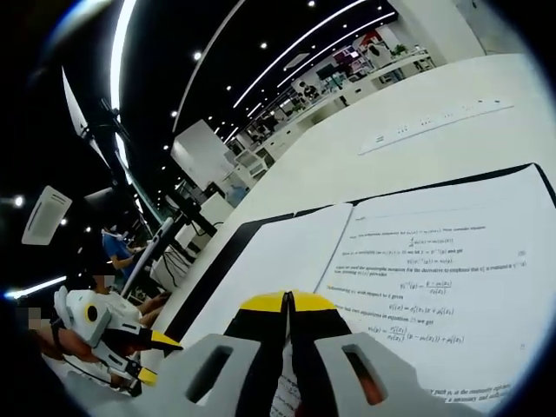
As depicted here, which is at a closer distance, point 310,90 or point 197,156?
point 197,156

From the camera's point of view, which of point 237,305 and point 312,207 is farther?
point 312,207

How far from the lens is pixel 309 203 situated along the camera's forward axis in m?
0.260

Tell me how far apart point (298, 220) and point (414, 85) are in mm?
566

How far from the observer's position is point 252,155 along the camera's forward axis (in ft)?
9.886

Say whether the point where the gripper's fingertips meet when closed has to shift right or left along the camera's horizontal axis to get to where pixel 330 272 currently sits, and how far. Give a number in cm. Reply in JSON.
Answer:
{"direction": "right", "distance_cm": 3.1}

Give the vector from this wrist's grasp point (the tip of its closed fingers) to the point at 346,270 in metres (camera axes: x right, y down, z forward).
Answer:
(0.040, -0.020, -0.002)

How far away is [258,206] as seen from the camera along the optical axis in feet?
1.417

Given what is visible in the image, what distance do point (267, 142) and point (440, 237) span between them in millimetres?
2900

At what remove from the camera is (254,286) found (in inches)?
7.49

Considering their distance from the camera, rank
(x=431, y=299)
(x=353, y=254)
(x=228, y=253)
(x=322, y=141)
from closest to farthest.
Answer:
1. (x=431, y=299)
2. (x=353, y=254)
3. (x=228, y=253)
4. (x=322, y=141)

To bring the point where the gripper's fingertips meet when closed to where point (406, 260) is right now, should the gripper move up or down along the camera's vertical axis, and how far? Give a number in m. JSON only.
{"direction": "up", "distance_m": 0.032}

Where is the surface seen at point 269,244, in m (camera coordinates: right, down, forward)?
(-0.020, 0.043, 0.245)

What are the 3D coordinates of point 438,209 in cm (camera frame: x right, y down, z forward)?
(10.8, -0.2, 9.6)

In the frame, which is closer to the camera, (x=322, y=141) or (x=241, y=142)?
(x=322, y=141)

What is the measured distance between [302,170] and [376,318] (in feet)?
1.181

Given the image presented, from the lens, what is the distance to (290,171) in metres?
0.475

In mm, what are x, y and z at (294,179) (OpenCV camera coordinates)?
(23, -73, 397)

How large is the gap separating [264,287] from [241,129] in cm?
572.8

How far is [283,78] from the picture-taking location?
4.725 metres

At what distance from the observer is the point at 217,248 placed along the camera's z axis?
0.411 m

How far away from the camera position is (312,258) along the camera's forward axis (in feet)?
0.528

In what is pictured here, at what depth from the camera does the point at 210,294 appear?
0.820 feet

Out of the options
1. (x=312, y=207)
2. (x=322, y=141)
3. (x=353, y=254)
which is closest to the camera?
(x=353, y=254)

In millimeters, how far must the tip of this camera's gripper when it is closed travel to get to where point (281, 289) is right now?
33

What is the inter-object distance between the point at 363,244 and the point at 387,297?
51 mm

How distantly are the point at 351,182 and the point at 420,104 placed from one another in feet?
0.848
